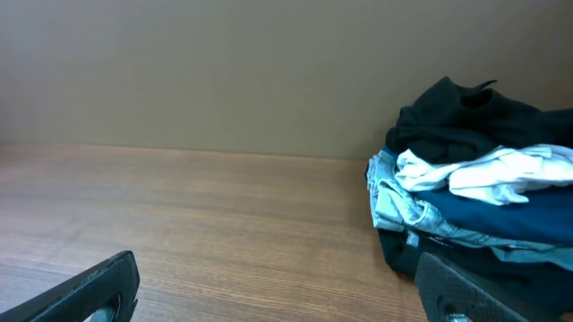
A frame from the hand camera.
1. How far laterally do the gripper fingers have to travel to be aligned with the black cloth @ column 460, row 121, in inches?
right by 8.5 in
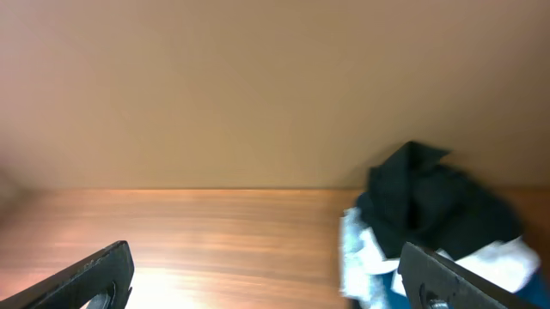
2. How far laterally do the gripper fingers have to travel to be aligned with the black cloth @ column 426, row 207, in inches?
right by 8.8 in
